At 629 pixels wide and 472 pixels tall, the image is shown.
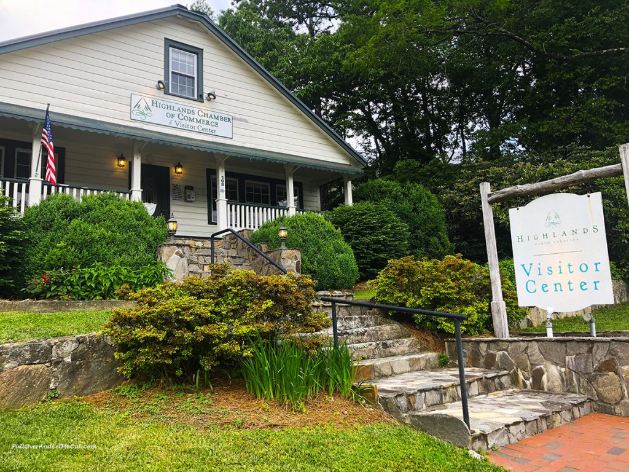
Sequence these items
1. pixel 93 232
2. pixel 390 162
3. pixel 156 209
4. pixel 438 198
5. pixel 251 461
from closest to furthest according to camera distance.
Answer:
1. pixel 251 461
2. pixel 93 232
3. pixel 156 209
4. pixel 438 198
5. pixel 390 162

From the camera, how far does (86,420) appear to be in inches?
150

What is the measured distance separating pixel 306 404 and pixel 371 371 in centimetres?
109

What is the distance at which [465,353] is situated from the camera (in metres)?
5.99

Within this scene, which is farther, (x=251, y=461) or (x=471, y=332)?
(x=471, y=332)

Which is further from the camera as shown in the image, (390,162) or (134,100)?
(390,162)

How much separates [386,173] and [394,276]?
16181mm

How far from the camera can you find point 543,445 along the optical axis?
386 centimetres

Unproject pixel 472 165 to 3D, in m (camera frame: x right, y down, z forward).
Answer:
(5.24, -2.34, 15.54)

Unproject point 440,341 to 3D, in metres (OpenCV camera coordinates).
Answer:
(1.71, 1.43, 6.36)

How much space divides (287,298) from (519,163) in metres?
11.2

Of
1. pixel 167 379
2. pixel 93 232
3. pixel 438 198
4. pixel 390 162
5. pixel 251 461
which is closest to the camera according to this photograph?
pixel 251 461

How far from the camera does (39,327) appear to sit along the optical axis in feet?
15.4

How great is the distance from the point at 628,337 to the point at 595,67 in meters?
14.8

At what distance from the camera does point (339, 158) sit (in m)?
14.7

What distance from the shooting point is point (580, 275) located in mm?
5551

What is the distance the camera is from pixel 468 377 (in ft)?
16.8

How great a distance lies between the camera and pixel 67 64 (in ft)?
35.1

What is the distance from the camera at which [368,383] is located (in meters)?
4.74

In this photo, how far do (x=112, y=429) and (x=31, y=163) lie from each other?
8131 millimetres

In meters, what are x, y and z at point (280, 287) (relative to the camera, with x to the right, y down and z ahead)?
(-0.35, 0.54, 4.83)

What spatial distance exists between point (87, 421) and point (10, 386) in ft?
2.73

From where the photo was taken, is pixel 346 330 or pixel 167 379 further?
pixel 346 330
